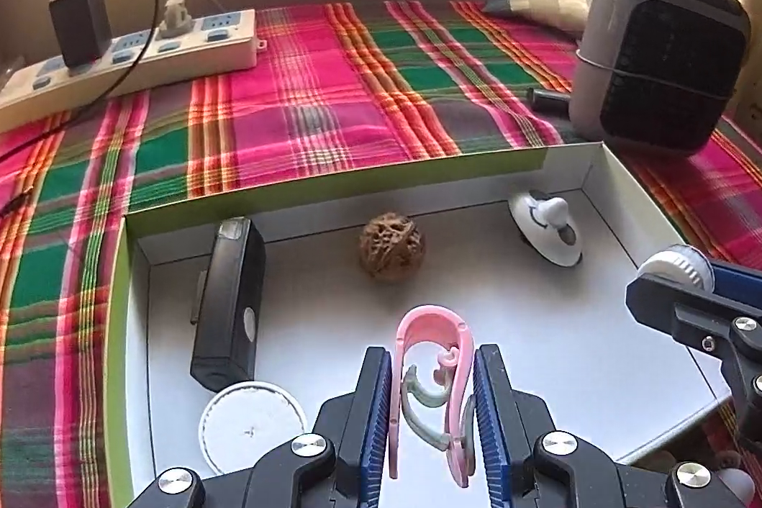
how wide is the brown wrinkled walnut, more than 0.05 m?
no
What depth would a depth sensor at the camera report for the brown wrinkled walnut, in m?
0.173
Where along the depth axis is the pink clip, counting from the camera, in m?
0.119
